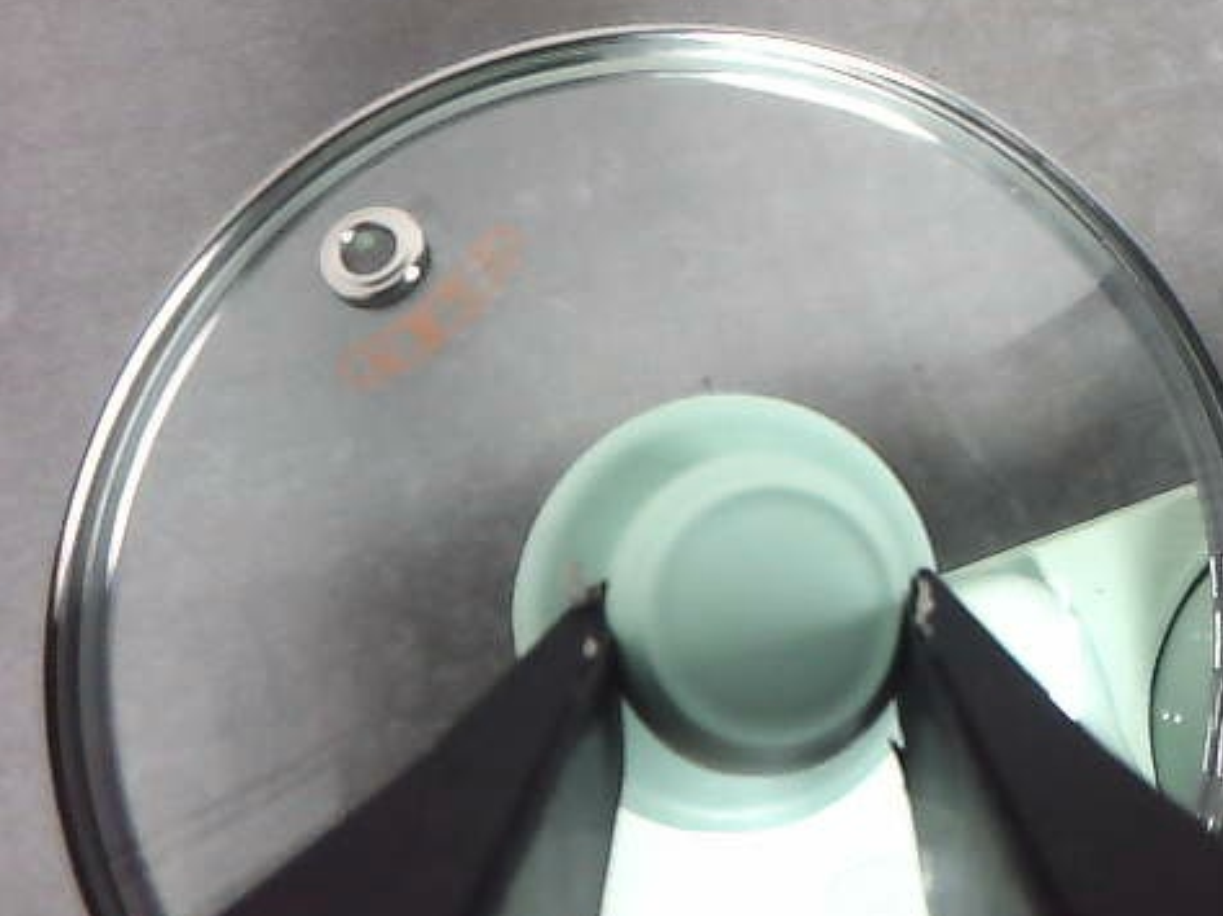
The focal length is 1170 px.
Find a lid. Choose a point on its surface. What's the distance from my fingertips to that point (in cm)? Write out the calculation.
Where the fingertips would meet: at (770, 617), depth ≈ 12.3 cm
Lid: at (389, 410), depth ≈ 37.7 cm
Ahead = object depth - fingertip depth = 37.7 - 12.3 = 25.4 cm
Right of the fingertips ≈ -12.0 cm
Down from the fingertips ≈ -0.6 cm
Total distance = √(ahead² + right² + down²) = √(25.4² + (-12.0)² + (-0.6)²) = 28.1 cm
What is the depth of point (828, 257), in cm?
41.4
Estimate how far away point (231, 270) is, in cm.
14.7
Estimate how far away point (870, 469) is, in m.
0.122
